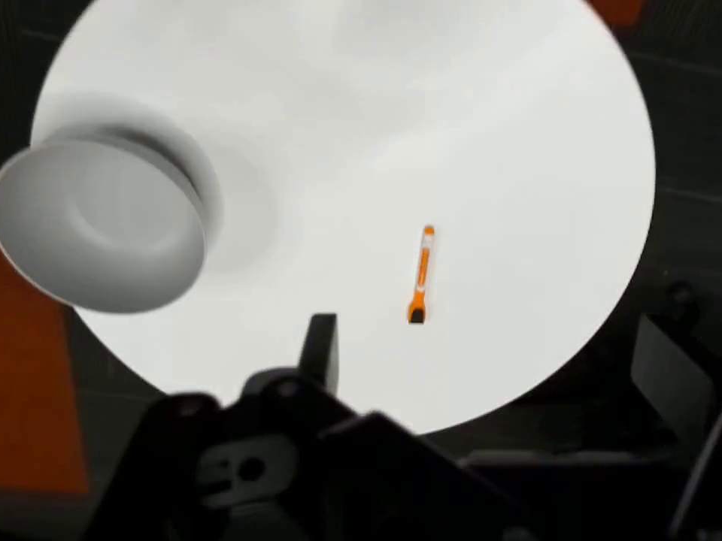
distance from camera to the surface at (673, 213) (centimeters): 139.9
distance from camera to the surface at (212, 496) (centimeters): 10.6
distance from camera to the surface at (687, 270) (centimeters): 149.9
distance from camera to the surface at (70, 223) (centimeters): 50.5
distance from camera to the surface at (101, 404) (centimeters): 165.3
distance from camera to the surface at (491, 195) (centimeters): 52.6
